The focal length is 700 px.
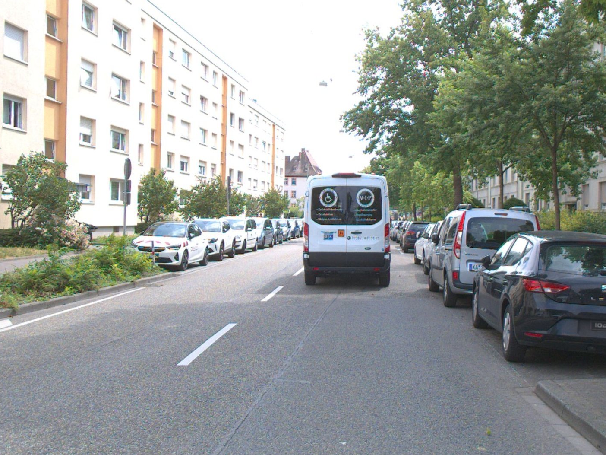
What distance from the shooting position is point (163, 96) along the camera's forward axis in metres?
52.9

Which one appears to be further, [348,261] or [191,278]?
[191,278]

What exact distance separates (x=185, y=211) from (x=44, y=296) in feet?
134

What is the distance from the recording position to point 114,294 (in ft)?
49.0

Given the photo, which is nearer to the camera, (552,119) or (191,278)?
(191,278)

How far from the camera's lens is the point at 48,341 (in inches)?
351

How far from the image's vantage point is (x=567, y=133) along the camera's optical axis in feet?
78.8

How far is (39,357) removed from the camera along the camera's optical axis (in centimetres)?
774

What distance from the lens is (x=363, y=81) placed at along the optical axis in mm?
53187

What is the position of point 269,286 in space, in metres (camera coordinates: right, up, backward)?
(-0.74, -1.27, -15.76)

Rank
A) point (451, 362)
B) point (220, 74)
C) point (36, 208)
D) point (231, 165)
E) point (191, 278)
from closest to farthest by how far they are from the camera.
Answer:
point (451, 362) → point (191, 278) → point (36, 208) → point (220, 74) → point (231, 165)

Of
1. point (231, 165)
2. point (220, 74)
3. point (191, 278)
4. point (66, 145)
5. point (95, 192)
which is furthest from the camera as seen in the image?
point (231, 165)

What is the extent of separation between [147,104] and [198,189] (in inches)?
322

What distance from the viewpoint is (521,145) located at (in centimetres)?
2616

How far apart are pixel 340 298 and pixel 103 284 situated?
5741 mm

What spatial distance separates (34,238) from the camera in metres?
26.9

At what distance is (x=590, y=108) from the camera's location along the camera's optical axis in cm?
2473

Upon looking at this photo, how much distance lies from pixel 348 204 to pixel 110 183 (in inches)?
1032

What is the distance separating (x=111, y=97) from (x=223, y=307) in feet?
94.3

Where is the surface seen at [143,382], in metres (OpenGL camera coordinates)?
(-1.46, -1.36, -6.48)

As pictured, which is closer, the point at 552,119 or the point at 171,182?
the point at 552,119

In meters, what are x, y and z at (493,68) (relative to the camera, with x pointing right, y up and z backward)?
(6.96, 5.53, -25.11)

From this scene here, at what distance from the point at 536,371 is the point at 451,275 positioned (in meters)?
5.54
